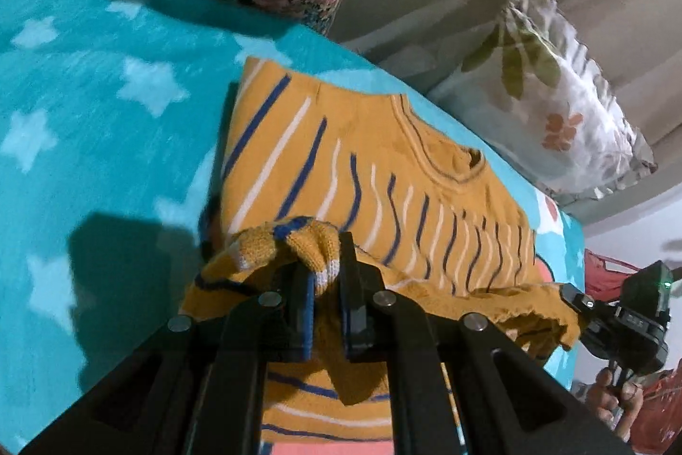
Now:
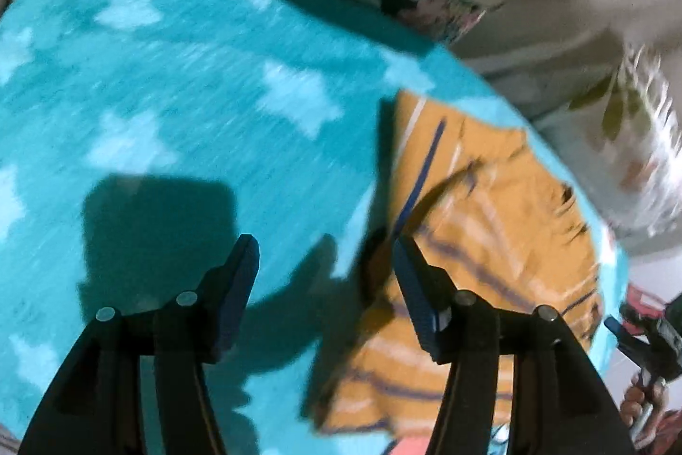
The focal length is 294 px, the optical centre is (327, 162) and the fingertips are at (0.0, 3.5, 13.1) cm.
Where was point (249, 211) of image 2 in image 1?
[103, 179]
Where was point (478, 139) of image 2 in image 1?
[335, 105]
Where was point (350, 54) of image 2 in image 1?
[204, 43]
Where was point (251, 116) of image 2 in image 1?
[111, 104]
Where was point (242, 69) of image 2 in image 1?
[109, 67]
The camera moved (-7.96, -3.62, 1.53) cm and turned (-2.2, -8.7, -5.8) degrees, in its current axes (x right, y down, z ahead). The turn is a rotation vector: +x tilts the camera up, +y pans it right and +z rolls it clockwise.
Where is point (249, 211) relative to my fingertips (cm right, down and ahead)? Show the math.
In image 1: (103, 179)
Lens distortion: too large to triangulate
Depth ≈ 15.9 cm
Right of the camera = (x − centre x) × depth ÷ focal length = (249 − 327) × 15.9 ÷ 294 = -4.2 cm
Down from the camera = (y − centre y) × depth ÷ focal length = (211 − 162) × 15.9 ÷ 294 = 2.6 cm
Offset = (right, down, depth) − fingertips = (-4.2, 2.6, 15.9) − (0.0, 3.5, 13.1) = (-4.2, -0.9, 2.8) cm
Is that point where the fingertips would close? no
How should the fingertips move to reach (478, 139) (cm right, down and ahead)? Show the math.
In image 1: (335, 105)
Lens distortion: too large to triangulate
Depth ≈ 23.1 cm
Right of the camera ≈ 13.2 cm
Down from the camera ≈ -2.0 cm
Offset = (right, down, depth) − fingertips = (13.2, -2.0, 23.1) − (0.0, 3.5, 13.1) = (13.2, -5.5, 10.0) cm
Is that point where the fingertips would close? no
